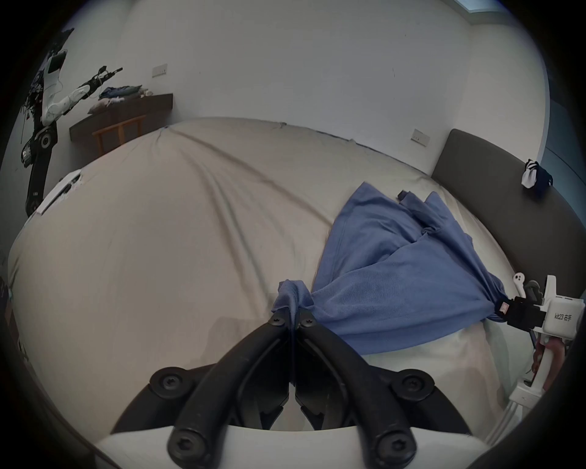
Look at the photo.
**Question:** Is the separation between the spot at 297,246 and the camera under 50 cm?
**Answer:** Yep.

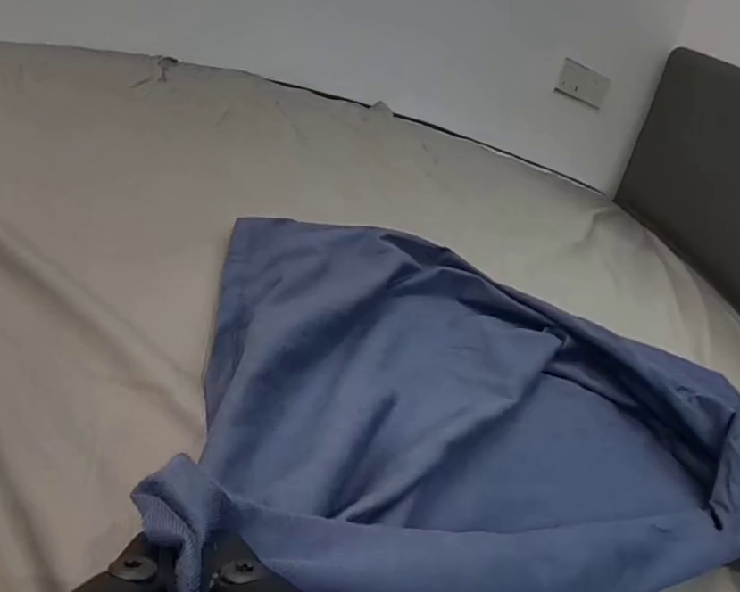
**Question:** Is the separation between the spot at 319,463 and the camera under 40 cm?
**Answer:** Yep.

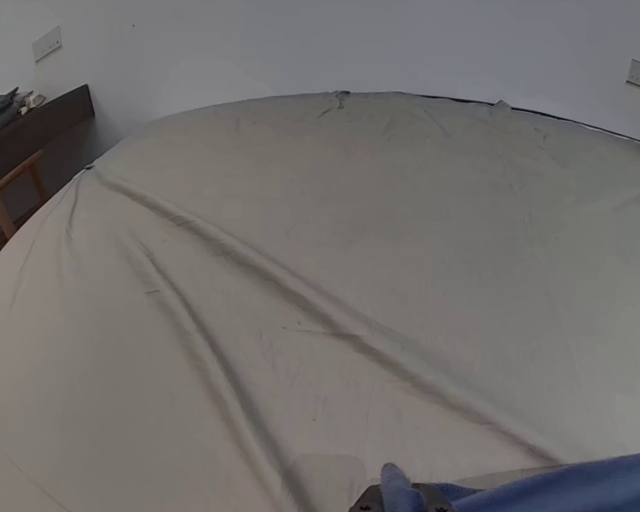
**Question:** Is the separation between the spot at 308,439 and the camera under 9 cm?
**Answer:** Nope.

